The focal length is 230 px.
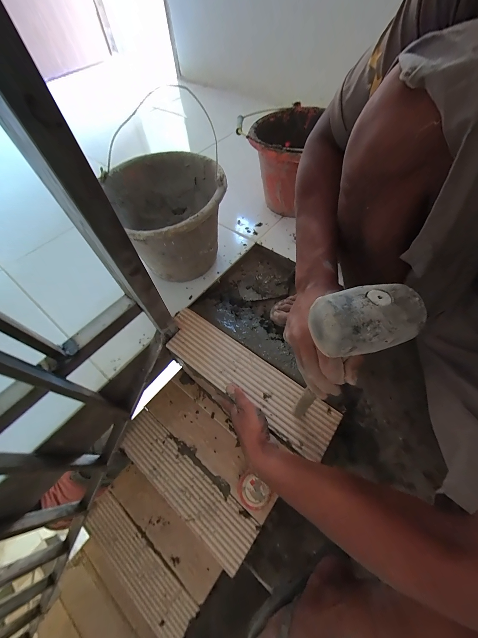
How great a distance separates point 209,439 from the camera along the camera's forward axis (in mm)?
599

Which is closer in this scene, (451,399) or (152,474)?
(451,399)

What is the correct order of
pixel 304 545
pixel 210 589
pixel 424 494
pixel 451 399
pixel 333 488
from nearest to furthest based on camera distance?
pixel 333 488 → pixel 451 399 → pixel 424 494 → pixel 304 545 → pixel 210 589

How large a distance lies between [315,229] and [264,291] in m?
0.310

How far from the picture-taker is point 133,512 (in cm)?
69.9

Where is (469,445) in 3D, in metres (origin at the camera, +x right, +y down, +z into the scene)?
(0.304, 0.167, 0.309)

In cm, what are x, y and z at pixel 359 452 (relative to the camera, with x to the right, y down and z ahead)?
(23.1, 25.7, 44.8)

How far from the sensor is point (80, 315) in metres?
0.724

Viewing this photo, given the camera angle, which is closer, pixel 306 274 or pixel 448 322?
pixel 306 274

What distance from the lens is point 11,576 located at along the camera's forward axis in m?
0.533

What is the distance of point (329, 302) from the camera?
7.90 inches

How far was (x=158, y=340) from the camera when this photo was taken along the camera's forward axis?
0.509 meters

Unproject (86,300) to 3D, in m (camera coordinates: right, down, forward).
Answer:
(-0.463, -0.056, 0.710)

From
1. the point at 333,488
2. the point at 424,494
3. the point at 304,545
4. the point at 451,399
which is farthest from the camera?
the point at 304,545

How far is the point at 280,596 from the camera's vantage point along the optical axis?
477 mm

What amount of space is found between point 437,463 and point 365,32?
175.9cm

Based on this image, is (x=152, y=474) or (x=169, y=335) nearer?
(x=169, y=335)

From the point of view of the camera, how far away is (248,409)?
40.0 centimetres

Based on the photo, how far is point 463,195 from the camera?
199 mm

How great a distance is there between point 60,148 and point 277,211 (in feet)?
2.134

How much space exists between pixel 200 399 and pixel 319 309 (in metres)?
0.529

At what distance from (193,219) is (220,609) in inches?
39.04

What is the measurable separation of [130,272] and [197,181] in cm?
36.7
